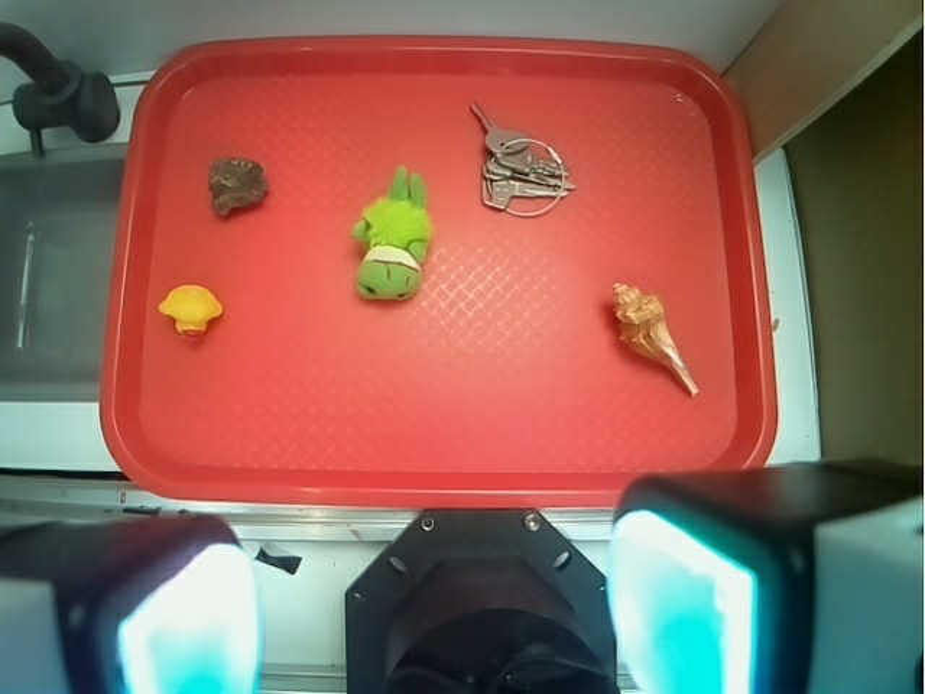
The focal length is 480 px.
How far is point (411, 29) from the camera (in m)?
0.305
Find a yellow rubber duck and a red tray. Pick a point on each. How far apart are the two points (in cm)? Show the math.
Yellow rubber duck: at (191, 304), depth ≈ 27.4 cm
Red tray: at (493, 389), depth ≈ 29.1 cm
Difference across the image ≈ 18.4 cm
Depth difference = 29.1 - 27.4 = 1.7 cm
Total distance = sqrt(difference across the image^2 + depth difference^2) = sqrt(18.4^2 + 1.7^2) = 18.5 cm
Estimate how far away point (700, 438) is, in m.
0.290
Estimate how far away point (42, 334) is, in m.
0.307
